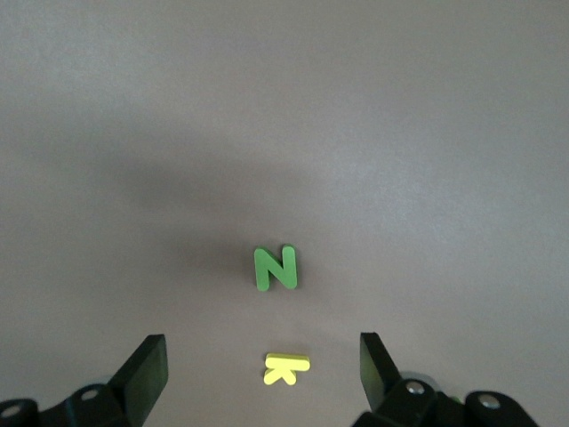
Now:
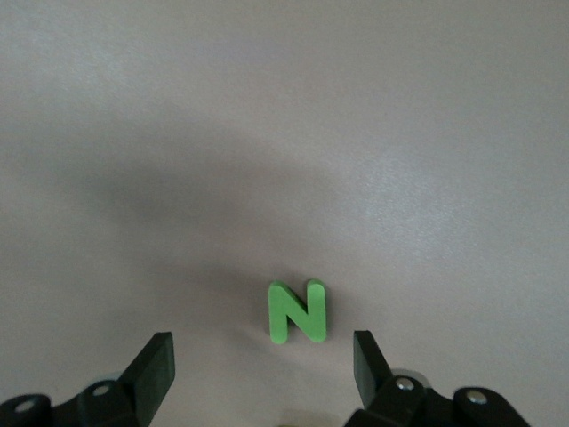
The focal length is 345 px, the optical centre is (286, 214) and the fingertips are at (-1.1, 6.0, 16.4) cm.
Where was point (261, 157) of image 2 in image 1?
[245, 156]
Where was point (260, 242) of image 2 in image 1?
[247, 218]
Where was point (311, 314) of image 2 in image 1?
[286, 268]
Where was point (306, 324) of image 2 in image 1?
[282, 276]
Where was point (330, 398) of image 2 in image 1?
[304, 331]
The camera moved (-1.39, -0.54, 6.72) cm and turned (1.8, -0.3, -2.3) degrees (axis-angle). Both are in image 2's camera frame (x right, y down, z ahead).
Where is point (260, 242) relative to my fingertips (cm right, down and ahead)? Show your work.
Same point in image 1: (247, 218)
Lens distortion: small
Without the rotation = (247, 218) rotated by (-1.8, 0.3, 2.3) degrees = (248, 227)
Parallax in y = 227 - 242 = -15 px
Pixels from centre = 227 - 214 = 13 px
Depth = (focal length · move down - pixels from centre · move ahead) / parallax = (345 · (-0.54) - 13 · 6.72) / (-15) = (-186.3 - 87.36) / (-15) = -273.66 / (-15) = 18.2 cm
Right of the camera = (x - centre x) · depth / focal length = (260 - 286) · 18.2 / 345 = -1.4 cm
Down from the camera = (y - centre y) · depth / focal length = (242 - 214) · 18.2 / 345 = 1.5 cm
Offset = (right, down, depth) - fingertips = (-1.4, 1.5, 18.2) - (-1.1, 6.0, 16.4) = (-0.3, -4.5, 1.8) cm
Between the fingers? no
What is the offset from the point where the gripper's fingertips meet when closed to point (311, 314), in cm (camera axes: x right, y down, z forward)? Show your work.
Same point in image 1: (286, 268)
Lens distortion: small
Without the rotation = (286, 268) rotated by (-1.8, 0.3, 2.3) degrees = (285, 279)
Parallax in y = 279 - 314 = -35 px
Pixels from centre = 279 - 214 = 65 px
Depth = (focal length · move down - pixels from centre · move ahead) / parallax = (345 · (-0.54) - 65 · 6.72) / (-35) = (-186.3 - 436.8) / (-35) = -623.1 / (-35) = 17.8 cm
Right of the camera = (x - centre x) · depth / focal length = (311 - 286) · 17.8 / 345 = 1.3 cm
Down from the camera = (y - centre y) · depth / focal length = (314 - 214) · 17.8 / 345 = 5.2 cm
Offset = (right, down, depth) - fingertips = (1.3, 5.2, 17.8) - (-1.1, 6.0, 16.4) = (2.4, -0.8, 1.4) cm
Between the fingers? maybe
